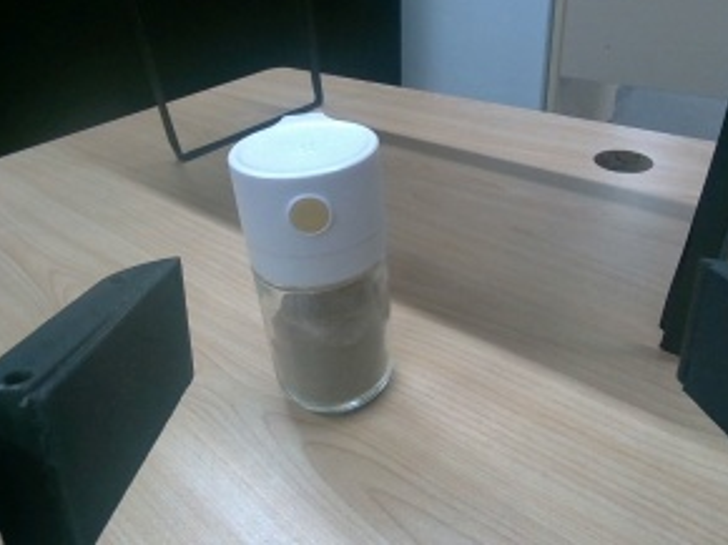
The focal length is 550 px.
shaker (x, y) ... (317, 275)
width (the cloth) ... Not in this picture
